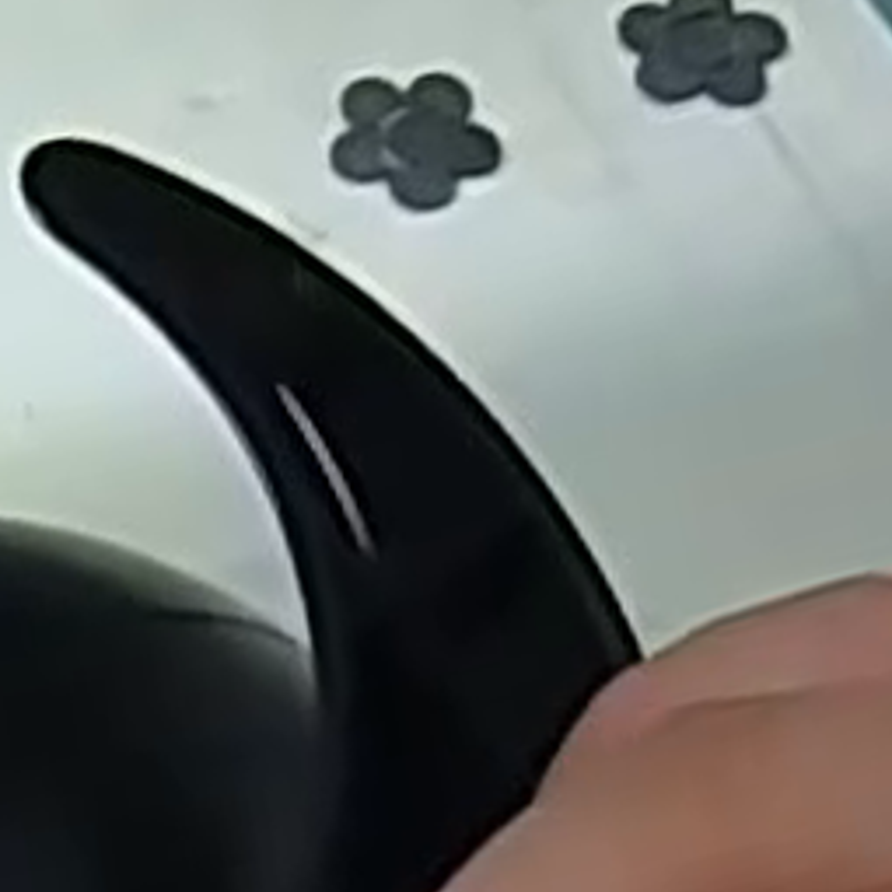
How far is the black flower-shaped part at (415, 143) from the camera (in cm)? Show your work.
Edges: (327, 152), (504, 152)
True size ≈ 2.8 cm
Size in pixels = 504 − 327 = 177 px
Focal length ≈ 2740 px
Distance from the camera = focal length × true size / size in pixels = 2740 × 2.8 / 177 = 43.3 cm
